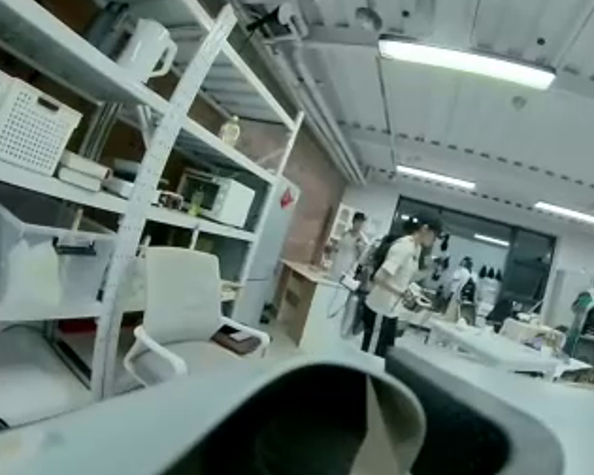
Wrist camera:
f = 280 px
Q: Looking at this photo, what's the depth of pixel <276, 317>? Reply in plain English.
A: About 3.64 m.
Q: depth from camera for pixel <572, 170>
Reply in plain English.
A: That's 2.44 m.
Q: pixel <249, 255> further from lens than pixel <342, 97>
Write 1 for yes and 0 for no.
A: 0
